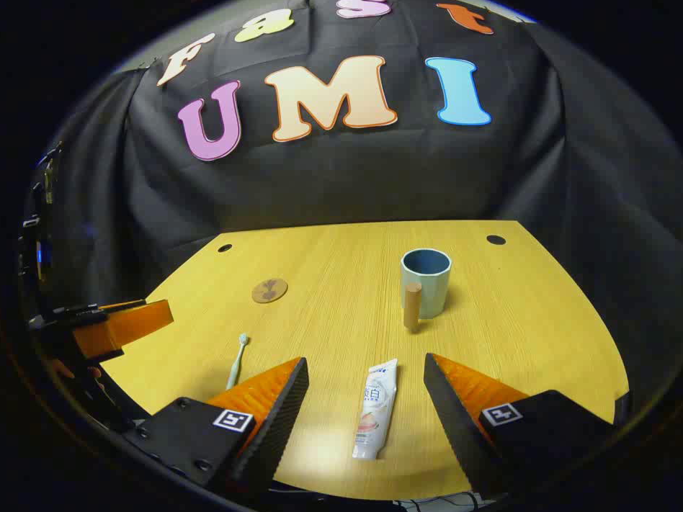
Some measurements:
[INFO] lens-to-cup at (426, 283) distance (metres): 0.304
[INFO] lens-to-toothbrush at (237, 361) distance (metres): 0.298
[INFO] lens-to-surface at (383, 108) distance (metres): 0.549
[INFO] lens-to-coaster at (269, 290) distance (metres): 0.469
